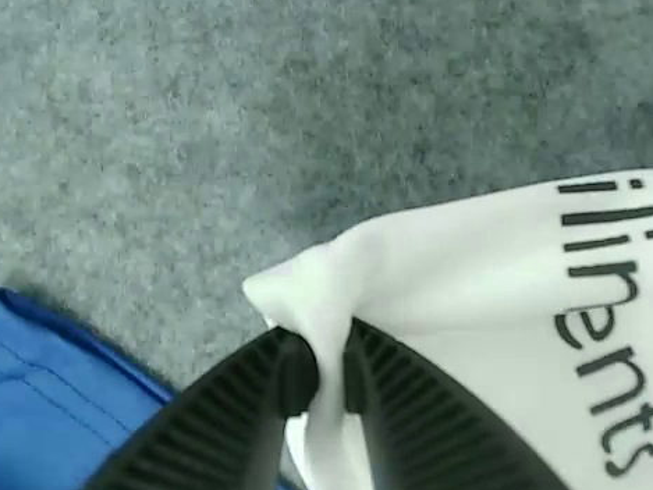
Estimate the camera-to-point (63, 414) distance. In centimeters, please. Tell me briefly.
17.3 cm.
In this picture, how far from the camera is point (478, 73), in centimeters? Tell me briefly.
I'd say 15.2 cm.
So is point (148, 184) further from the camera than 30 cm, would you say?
no
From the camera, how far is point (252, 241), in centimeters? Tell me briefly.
Roughly 16.6 cm.
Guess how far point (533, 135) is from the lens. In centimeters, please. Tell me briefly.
Around 15.3 cm.
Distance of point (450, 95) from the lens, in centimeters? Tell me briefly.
Roughly 15.4 cm.
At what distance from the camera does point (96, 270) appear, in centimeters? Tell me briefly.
Approximately 17.3 cm.
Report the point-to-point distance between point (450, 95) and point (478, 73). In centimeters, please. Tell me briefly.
About 0.9 cm apart.
